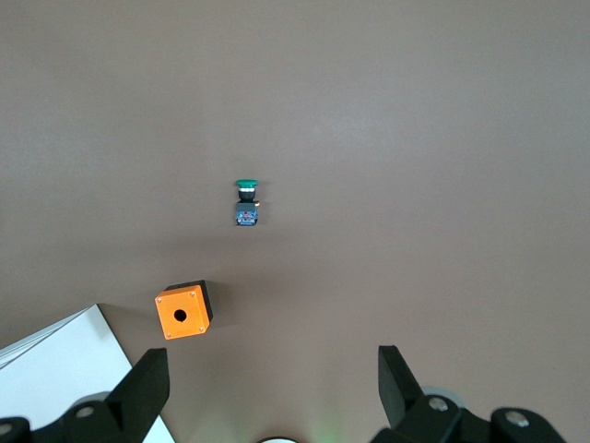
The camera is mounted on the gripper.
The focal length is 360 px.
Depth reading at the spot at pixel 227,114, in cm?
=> 62.1
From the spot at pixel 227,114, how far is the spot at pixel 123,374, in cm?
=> 51.1
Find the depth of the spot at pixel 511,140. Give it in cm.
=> 62.5
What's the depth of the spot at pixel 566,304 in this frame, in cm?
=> 66.9
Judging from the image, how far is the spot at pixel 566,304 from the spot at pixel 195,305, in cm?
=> 68.6
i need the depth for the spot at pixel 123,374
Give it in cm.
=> 65.6
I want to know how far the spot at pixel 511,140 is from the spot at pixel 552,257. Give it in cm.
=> 23.3
